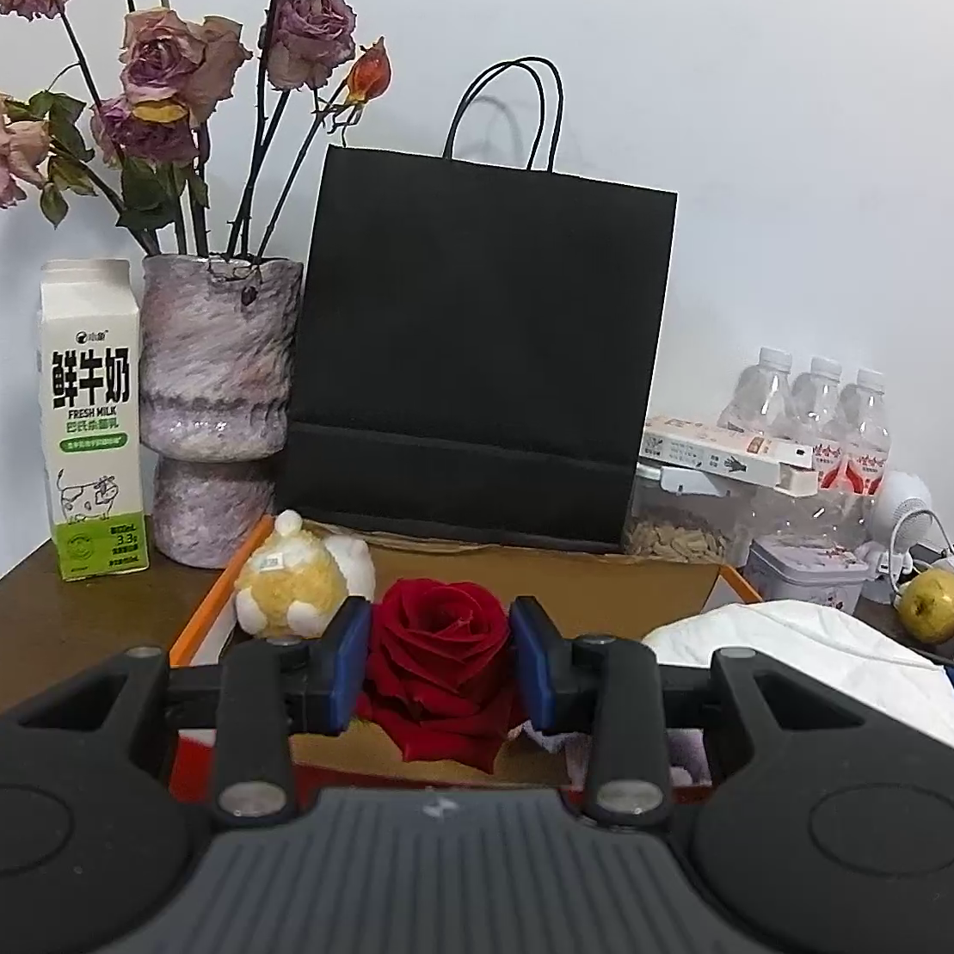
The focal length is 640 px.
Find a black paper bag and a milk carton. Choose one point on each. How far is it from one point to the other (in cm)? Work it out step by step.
Black paper bag: pixel (481, 321), depth ≈ 43.2 cm
Milk carton: pixel (89, 316), depth ≈ 38.3 cm
Difference across the image ≈ 26.6 cm
Depth difference = 43.2 - 38.3 = 4.9 cm
Total distance = sqrt(difference across the image^2 + depth difference^2) = sqrt(26.6^2 + 4.9^2) = 27.0 cm
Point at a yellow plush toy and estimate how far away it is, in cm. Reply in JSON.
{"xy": [290, 588], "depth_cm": 30.1}
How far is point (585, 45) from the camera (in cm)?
47.3
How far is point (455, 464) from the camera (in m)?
0.455
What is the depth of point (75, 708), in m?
0.077
